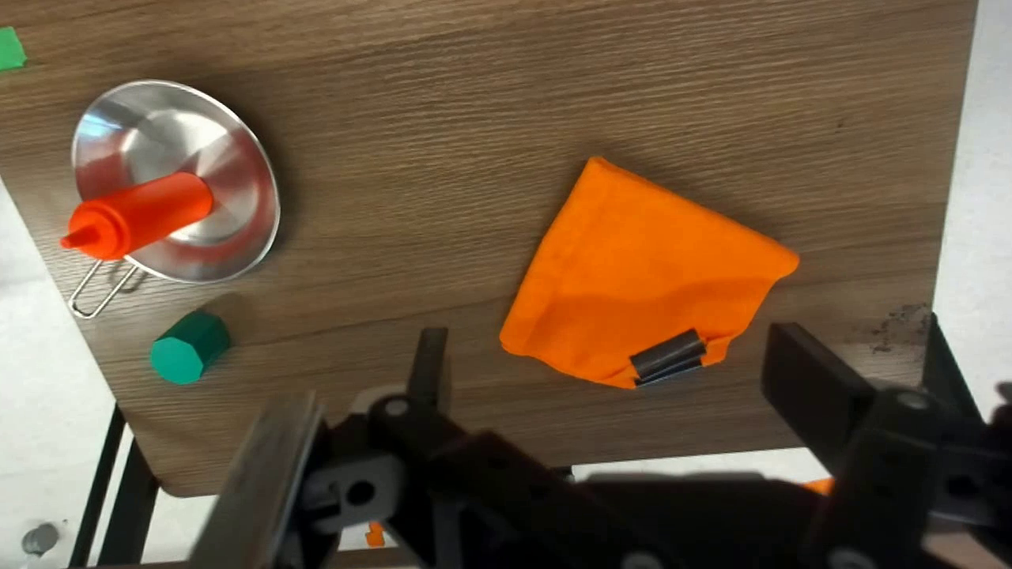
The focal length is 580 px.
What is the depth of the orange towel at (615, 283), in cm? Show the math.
Physical span ~ 14.1 cm
Edges: (539, 247), (731, 339)
Span in the image = sqrt((731 - 539)**2 + (339 - 247)**2) = 213 px
Depth = focal length * physical span / span in the image = 580 * 14.1 / 213 = 38.4 cm
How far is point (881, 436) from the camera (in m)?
0.099
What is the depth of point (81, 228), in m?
0.327
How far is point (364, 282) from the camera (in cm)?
43.3
